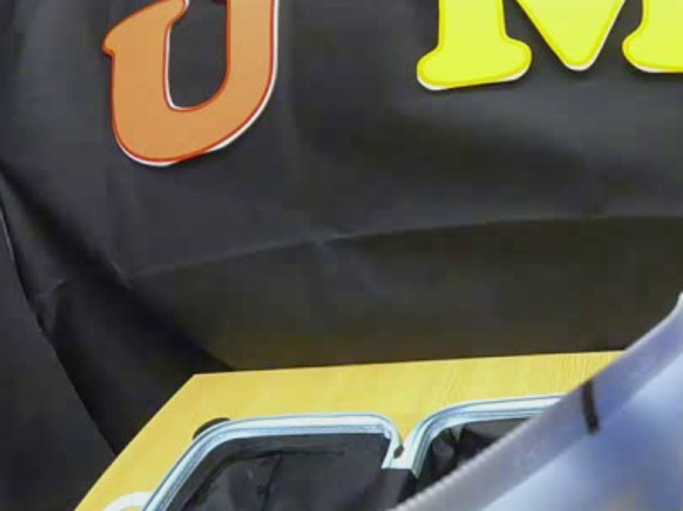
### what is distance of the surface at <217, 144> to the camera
~67.2 cm.

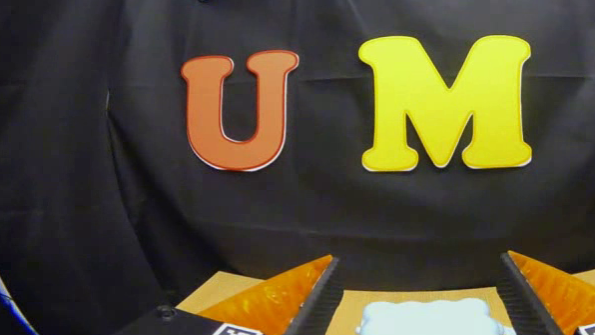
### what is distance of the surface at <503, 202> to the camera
~54.2 cm.

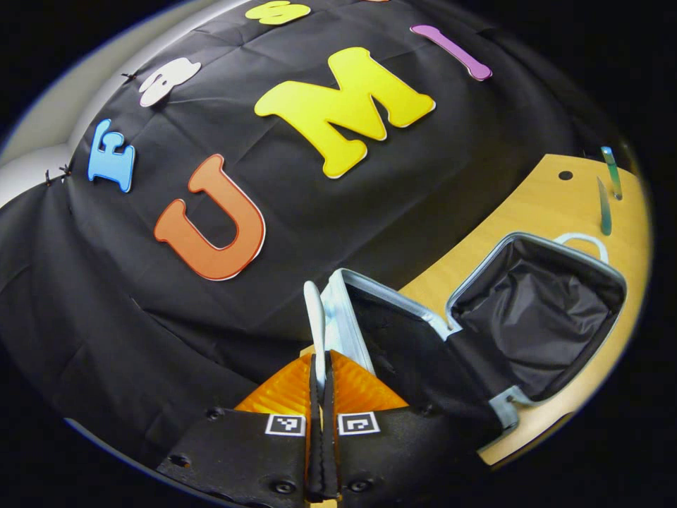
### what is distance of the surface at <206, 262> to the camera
~52.5 cm.

